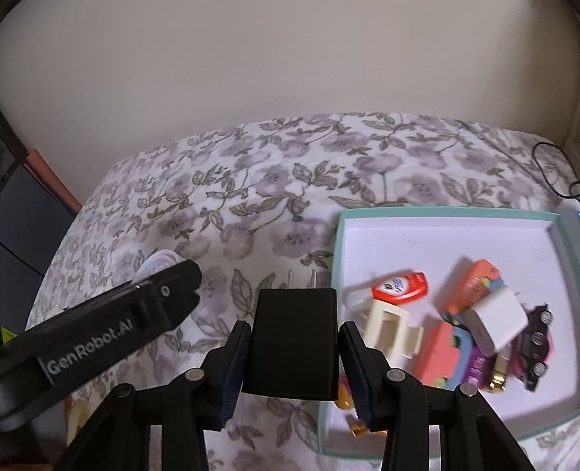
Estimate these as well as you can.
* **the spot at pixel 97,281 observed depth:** 371 mm
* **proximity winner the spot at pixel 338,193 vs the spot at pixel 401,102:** The spot at pixel 338,193
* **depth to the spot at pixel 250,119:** 522 mm
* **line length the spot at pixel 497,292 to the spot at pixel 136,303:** 228 mm
